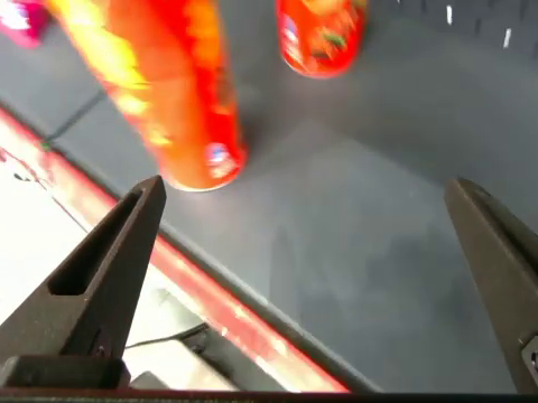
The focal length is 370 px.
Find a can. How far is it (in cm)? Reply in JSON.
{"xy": [322, 24], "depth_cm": 27.1}
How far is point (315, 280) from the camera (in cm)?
24.2
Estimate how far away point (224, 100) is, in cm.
20.9
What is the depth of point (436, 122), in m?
0.292
